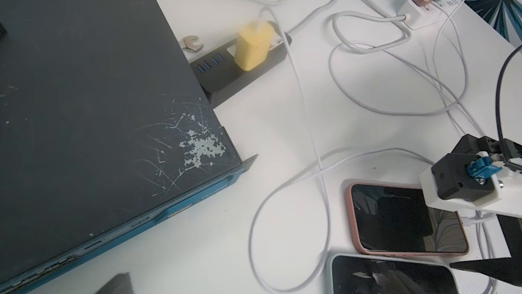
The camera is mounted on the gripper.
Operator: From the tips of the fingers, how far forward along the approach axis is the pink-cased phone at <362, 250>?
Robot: 135 mm.
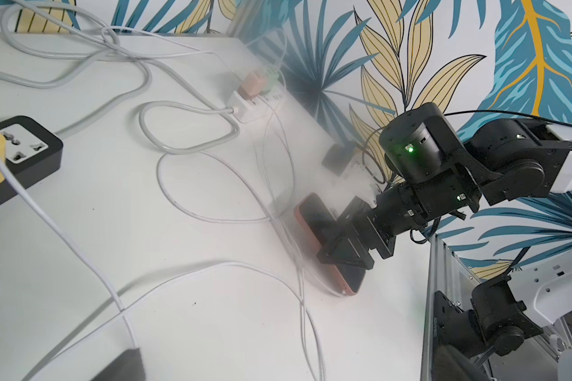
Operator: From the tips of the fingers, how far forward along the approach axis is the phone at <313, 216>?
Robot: 325 mm.
